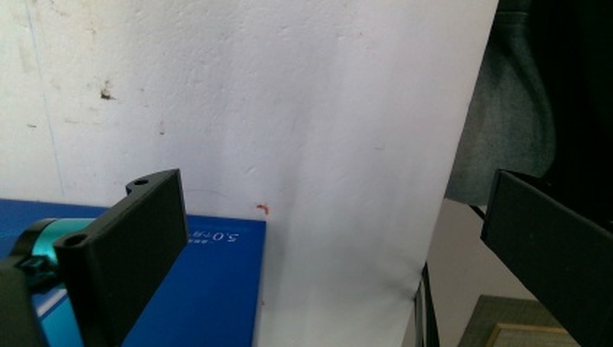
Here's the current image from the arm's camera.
How far is the spot at x=279, y=122 from where the picture was taken?
22.5 cm
More than 50 cm between the camera and the spot at x=265, y=88? Write 1 for yes and 0 for no.
0
Of the spot at x=409, y=307 and the spot at x=451, y=158, which sits deeper in the scene?
the spot at x=409, y=307
How far off is the spot at x=120, y=320 from whoever took this picture?
6.6 cm
What's the camera depth reading for the spot at x=232, y=75?
21.2 cm
what is distance of the spot at x=265, y=269 to the camera
26.7 cm
How far apart are the spot at x=451, y=158 and the spot at x=120, y=320 in real space, point to point?
23.8 cm
